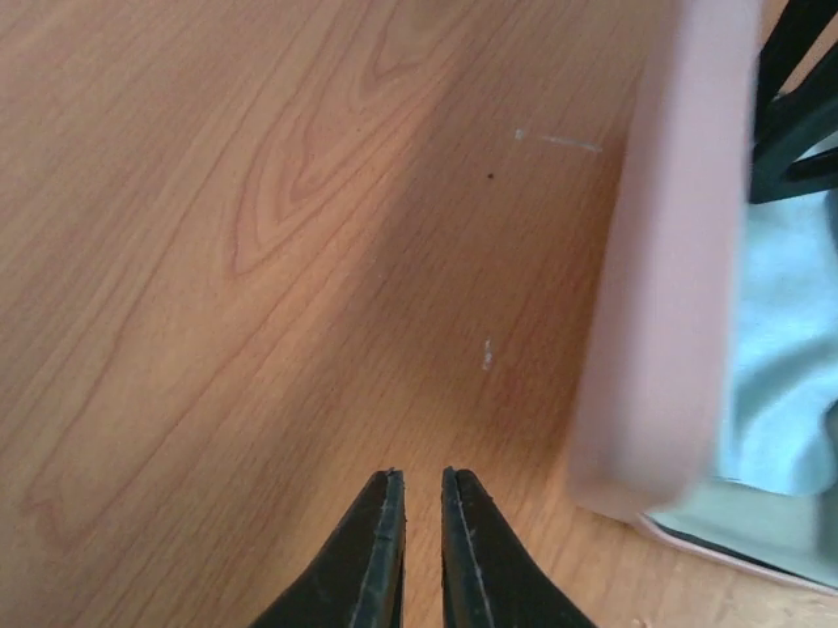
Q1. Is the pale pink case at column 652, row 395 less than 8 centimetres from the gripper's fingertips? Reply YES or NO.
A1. YES

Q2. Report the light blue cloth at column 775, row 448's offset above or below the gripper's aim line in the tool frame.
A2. down 2 centimetres

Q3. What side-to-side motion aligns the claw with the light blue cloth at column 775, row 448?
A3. right 10 centimetres

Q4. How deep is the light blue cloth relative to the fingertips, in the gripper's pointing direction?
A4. 4 centimetres

